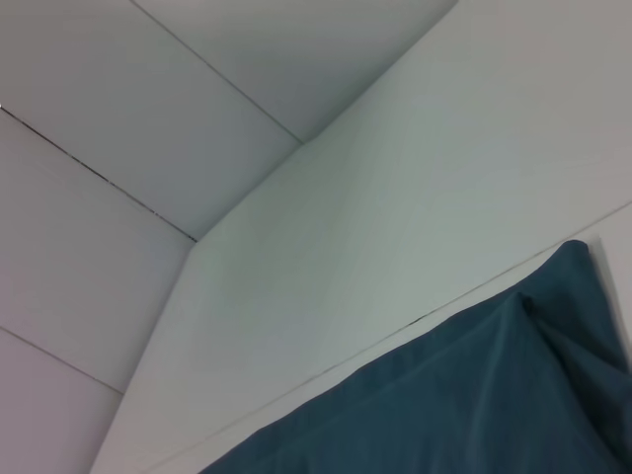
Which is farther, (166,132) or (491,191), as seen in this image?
(166,132)

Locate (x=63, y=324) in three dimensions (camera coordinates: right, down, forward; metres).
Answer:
(-0.461, 0.153, 1.077)

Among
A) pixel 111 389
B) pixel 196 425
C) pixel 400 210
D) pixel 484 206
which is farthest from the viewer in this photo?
pixel 111 389

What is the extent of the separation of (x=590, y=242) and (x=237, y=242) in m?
0.746

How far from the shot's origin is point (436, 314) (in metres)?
0.472

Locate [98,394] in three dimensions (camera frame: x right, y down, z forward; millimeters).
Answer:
(-394, 274, 1062)

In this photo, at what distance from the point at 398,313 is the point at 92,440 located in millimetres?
731

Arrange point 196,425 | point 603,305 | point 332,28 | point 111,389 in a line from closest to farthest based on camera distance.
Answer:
1. point 603,305
2. point 196,425
3. point 332,28
4. point 111,389

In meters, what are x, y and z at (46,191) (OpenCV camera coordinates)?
(-0.527, -0.091, 1.156)

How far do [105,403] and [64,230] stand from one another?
0.335 m

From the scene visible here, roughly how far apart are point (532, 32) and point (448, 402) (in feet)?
1.384

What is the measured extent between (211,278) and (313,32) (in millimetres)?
449

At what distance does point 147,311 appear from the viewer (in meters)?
1.190

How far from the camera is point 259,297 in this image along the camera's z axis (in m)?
0.812

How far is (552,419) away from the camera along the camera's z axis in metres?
0.323

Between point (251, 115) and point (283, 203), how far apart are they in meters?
0.205

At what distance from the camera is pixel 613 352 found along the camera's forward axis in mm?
322

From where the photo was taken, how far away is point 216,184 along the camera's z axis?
3.935ft

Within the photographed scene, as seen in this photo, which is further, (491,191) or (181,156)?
(181,156)

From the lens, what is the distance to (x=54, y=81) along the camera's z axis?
108.7 centimetres

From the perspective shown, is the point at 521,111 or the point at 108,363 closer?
the point at 521,111

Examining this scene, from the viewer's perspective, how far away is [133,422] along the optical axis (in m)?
0.921

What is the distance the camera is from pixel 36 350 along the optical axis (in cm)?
102.9
